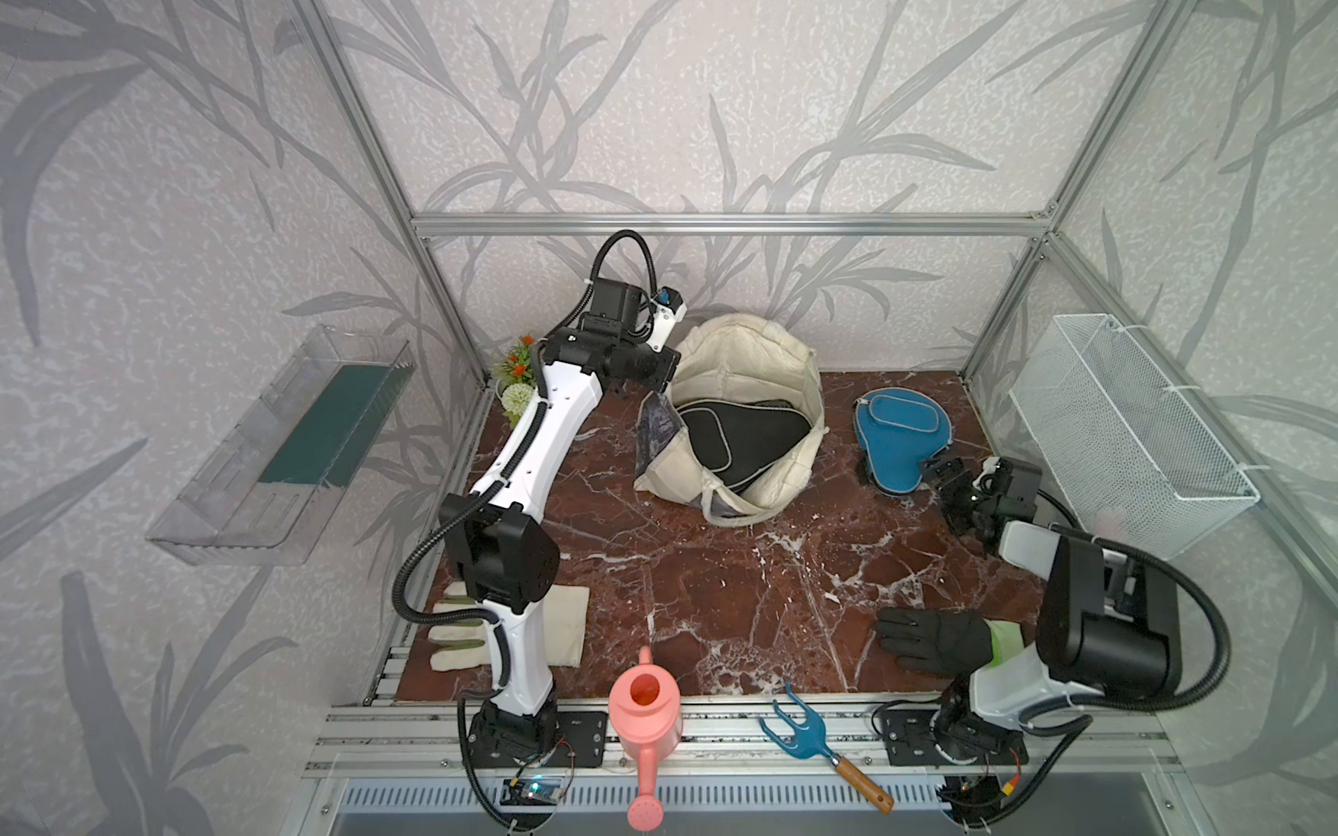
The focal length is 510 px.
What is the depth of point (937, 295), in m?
1.121
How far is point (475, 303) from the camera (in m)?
1.114
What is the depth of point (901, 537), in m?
0.964
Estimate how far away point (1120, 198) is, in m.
0.835
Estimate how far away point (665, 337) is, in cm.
75.7
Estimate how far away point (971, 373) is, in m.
1.247
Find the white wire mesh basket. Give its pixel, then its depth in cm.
(1146, 475), 63.7 cm
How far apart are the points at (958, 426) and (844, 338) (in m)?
0.320
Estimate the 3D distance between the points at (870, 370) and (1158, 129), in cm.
64.4
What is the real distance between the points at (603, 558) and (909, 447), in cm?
65.6
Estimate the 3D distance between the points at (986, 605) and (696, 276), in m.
0.824
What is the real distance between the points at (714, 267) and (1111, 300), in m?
0.691
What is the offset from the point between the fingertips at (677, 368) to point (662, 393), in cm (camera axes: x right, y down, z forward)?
-1.7, 4.6, -10.1
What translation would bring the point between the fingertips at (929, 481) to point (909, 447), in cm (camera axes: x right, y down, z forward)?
0.5, -5.8, 10.4
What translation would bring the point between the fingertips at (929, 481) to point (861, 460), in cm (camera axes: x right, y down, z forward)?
-9.5, -3.1, 10.3
